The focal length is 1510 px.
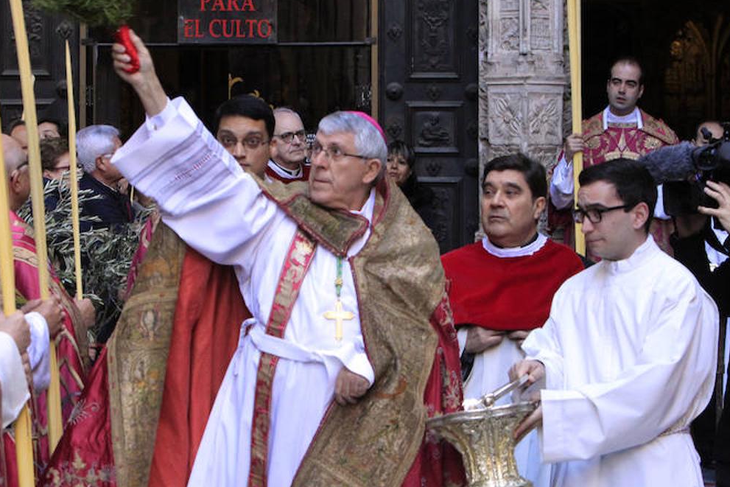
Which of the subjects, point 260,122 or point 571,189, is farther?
point 571,189

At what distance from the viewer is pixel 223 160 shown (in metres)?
4.69

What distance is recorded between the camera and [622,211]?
482cm

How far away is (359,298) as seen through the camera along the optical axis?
4.82 m

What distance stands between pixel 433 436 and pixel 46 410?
142 cm

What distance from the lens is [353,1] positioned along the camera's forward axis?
1046cm

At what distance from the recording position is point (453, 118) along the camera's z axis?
9998 millimetres

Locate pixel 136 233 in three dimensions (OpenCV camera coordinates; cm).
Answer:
(-101, -4, 661)

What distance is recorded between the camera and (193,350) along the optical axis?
495cm

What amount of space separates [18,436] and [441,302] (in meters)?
1.66

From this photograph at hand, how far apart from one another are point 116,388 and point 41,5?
1341 mm

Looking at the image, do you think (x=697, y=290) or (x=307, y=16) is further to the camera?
(x=307, y=16)

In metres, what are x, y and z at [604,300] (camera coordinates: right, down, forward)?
(0.77, 0.19, 4.90)

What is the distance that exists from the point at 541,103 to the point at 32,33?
343 cm

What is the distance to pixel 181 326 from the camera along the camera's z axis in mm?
4873

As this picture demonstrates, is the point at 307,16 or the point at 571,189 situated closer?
the point at 571,189

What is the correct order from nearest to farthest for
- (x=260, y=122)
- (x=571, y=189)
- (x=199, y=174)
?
(x=199, y=174), (x=260, y=122), (x=571, y=189)

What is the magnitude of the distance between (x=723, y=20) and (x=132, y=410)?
11561mm

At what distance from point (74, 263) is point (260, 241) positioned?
1.61 m

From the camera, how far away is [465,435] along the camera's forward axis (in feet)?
14.7

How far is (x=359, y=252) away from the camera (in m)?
4.91

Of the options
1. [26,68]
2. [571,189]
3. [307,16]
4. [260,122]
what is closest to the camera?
[26,68]

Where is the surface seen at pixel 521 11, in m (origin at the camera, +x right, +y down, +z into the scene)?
(1.00, -1.48, 9.66)
